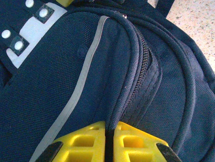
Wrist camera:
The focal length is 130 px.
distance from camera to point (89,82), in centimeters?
It's about 11.9 centimeters away.
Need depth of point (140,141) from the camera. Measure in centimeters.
About 6.9 centimeters from the camera.
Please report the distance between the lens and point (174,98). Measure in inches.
4.4 inches or so.
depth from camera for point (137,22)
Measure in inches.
About 5.6 inches.
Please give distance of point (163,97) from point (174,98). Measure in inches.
It's about 0.4 inches.
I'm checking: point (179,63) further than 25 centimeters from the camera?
no
